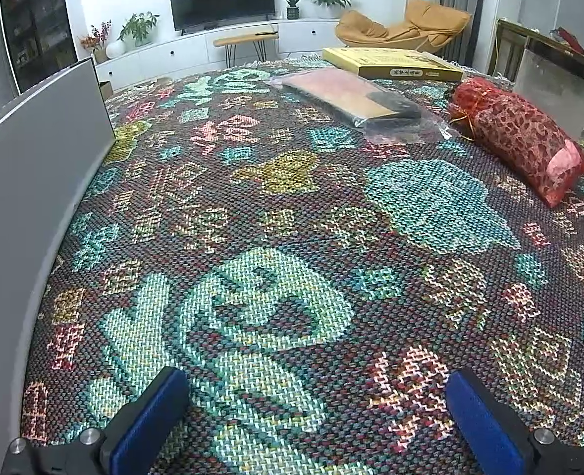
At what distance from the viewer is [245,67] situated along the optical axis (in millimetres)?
402

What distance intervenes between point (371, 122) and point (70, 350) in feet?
0.838

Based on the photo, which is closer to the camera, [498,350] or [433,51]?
[498,350]

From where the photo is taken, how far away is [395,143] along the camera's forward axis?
21.8cm

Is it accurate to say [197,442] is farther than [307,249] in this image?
No

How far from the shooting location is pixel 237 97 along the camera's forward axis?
0.310m

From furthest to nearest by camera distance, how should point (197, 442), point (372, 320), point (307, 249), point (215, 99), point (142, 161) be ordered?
point (215, 99) → point (142, 161) → point (307, 249) → point (372, 320) → point (197, 442)

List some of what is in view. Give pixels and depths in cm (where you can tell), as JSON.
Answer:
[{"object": "yellow flat box", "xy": [390, 63], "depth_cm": 35.0}, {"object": "translucent storage bin", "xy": [556, 89]}, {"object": "clear plastic bag", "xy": [351, 103]}, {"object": "red mesh pouch", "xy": [521, 139]}, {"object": "woven patterned cloth", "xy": [291, 249], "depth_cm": 14.8}, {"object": "grey panel", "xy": [4, 218]}]

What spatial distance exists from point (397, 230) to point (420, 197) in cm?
3.5

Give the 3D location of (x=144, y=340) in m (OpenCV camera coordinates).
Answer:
(-0.065, 0.043, 0.117)

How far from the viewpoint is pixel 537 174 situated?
0.172 m

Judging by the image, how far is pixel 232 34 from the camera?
209.8 cm

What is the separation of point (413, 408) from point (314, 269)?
74 mm

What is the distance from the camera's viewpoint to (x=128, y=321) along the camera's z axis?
124mm

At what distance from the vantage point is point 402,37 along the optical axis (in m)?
1.392

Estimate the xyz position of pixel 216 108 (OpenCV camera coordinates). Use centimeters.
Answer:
(-7.9, -13.5, 29.2)

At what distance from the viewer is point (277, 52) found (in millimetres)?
2246

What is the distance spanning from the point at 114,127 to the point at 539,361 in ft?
1.403
